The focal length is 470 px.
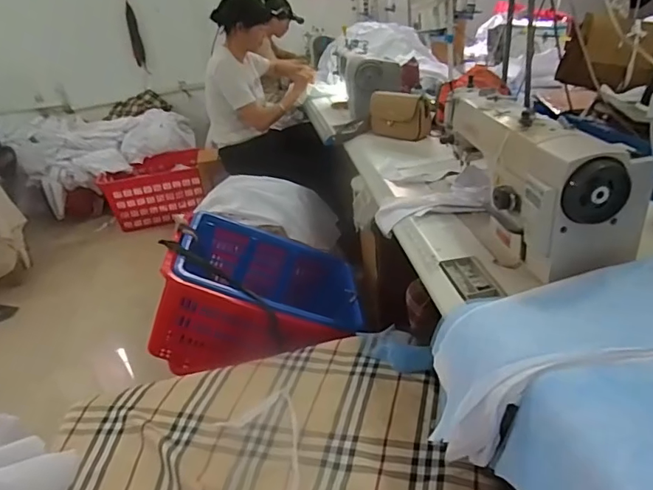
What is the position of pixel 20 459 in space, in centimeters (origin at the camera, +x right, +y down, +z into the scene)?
(-51.6, 36.2, 81.2)

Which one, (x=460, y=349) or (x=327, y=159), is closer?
(x=460, y=349)

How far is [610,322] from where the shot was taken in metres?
0.599

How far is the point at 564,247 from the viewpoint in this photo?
0.708 meters

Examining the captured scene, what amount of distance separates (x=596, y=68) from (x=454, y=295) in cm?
106.1

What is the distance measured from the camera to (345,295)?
58.72 inches

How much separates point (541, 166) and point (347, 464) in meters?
0.615

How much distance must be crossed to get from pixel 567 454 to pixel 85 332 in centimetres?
200.4

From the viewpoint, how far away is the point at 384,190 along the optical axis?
1191 mm

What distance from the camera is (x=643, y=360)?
53.7 centimetres

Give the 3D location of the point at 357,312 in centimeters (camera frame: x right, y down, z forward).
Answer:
(9.6, 20.7, 145.7)

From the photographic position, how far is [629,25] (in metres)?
1.369

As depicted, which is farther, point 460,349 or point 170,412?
point 170,412

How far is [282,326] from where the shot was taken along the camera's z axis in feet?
4.164

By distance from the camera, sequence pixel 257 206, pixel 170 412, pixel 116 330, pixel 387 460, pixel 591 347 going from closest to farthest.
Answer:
pixel 591 347, pixel 387 460, pixel 170 412, pixel 257 206, pixel 116 330

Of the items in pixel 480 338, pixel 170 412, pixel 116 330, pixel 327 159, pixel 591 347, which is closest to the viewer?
pixel 591 347

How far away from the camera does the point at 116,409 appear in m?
1.031

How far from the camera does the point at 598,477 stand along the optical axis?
46.9 centimetres

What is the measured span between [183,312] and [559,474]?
983 millimetres

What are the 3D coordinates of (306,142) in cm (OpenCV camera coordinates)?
(-10.0, -51.7, 239.5)

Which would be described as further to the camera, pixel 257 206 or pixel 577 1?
pixel 257 206

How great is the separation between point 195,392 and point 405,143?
36.40 inches

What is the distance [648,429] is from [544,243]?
0.313m
